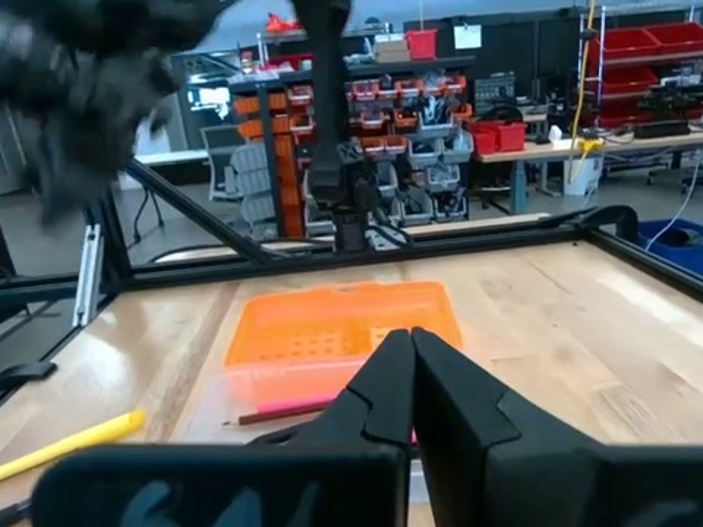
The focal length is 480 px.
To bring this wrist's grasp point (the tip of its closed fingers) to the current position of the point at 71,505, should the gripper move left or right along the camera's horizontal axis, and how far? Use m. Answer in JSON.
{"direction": "left", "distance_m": 0.035}

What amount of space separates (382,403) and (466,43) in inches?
164.29

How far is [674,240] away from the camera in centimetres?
252.1

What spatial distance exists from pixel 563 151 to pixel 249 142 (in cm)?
162.7

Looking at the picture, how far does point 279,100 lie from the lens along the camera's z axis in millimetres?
2504

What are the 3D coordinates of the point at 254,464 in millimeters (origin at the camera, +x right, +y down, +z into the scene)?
(-7, 15, 35)

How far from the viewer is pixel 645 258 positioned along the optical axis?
60.1 cm

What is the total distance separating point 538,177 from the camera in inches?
149.24

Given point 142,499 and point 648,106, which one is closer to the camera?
point 142,499

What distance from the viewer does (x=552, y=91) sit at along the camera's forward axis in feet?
11.88

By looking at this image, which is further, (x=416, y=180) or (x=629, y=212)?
(x=416, y=180)

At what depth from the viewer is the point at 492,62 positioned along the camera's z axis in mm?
3741

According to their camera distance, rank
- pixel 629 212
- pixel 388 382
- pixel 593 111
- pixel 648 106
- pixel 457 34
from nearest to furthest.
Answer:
pixel 388 382
pixel 629 212
pixel 648 106
pixel 593 111
pixel 457 34

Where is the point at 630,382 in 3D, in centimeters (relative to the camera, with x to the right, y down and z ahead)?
(22.9, 9.8, 38.2)

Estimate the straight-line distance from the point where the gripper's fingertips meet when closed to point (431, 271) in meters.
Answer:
0.56

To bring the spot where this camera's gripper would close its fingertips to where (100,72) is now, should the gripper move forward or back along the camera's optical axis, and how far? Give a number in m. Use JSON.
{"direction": "forward", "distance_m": 0.230}

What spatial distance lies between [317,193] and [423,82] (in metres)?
1.69

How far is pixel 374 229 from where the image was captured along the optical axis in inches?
29.80

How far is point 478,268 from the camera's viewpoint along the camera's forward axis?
2.151 ft

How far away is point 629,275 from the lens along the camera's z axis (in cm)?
58.3

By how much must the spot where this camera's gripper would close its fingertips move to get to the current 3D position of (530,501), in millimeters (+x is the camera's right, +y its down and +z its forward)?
(5, 4, -63)

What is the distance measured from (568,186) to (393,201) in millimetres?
1820

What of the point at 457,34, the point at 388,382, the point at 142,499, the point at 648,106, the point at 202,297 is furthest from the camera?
the point at 457,34

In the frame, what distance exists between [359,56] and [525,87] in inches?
83.48

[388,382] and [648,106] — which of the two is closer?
[388,382]

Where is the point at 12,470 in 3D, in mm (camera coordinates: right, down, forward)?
(-251, 154, 354)

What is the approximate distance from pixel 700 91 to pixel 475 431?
395.1cm
